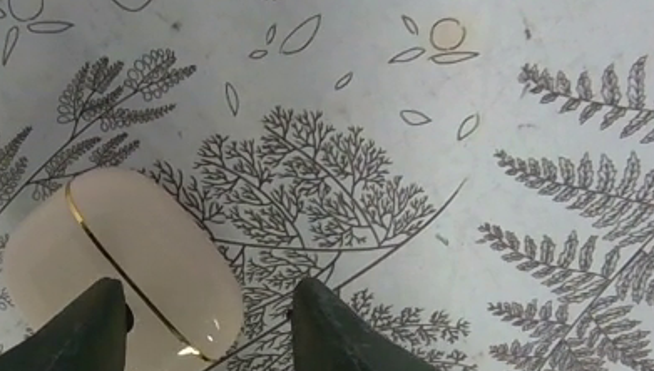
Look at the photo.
the depth at the spot at (265, 47)?
(1) 6.1 centimetres
(2) 16.4 centimetres
(3) 3.7 centimetres
(4) 10.0 centimetres
2
What depth does the camera see the spot at (430, 204) at?
(1) 6.1 centimetres
(2) 8.7 centimetres
(3) 17.8 centimetres
(4) 12.4 centimetres
3
What's the range from the camera to the spot at (148, 249)?
(1) 15.0 centimetres
(2) 22.3 centimetres
(3) 10.0 centimetres
1
What's the camera depth reading for the spot at (437, 258)?
(1) 79.3 centimetres
(2) 38.0 centimetres
(3) 18.2 centimetres
(4) 165.8 centimetres
3
